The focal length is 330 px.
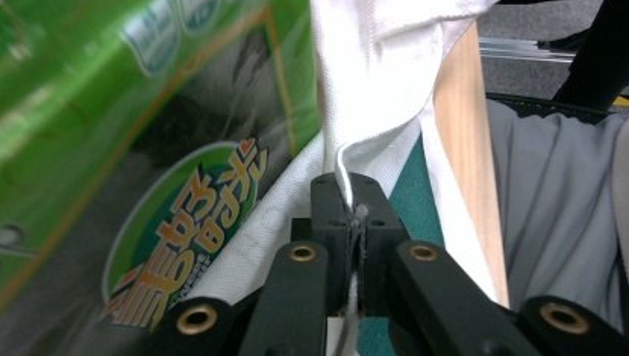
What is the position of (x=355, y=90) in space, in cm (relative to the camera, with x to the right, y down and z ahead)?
(2.0, -4.2, 15.7)

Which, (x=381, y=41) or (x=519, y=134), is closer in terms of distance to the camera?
(x=381, y=41)

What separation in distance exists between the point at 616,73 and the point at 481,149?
30.0cm

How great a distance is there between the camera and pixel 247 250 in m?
0.11

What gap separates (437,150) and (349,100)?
0.180ft

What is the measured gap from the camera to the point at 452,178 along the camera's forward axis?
0.536 ft

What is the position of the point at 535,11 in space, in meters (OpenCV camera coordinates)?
(0.731, -0.551, 1.077)

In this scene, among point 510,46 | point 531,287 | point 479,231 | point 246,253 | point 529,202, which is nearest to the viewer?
point 246,253

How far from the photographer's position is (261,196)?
132 millimetres

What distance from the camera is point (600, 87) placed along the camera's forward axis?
36.3cm

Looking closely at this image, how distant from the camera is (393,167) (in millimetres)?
162

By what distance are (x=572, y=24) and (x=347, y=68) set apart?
1262 millimetres

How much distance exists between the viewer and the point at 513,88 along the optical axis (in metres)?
0.93

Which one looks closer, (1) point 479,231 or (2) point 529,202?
(1) point 479,231

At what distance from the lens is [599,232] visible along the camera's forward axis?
0.628 ft

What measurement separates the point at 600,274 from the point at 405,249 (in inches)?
7.31

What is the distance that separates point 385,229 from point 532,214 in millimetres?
182

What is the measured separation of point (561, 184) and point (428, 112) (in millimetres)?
111

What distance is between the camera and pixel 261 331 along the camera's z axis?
5.1cm

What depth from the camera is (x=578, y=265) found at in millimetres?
187

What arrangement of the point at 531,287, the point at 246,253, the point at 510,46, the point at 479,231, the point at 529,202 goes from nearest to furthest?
1. the point at 246,253
2. the point at 479,231
3. the point at 531,287
4. the point at 529,202
5. the point at 510,46

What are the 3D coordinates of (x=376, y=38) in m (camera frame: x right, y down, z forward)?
(0.032, -0.071, 0.167)

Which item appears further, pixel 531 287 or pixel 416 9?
pixel 531 287
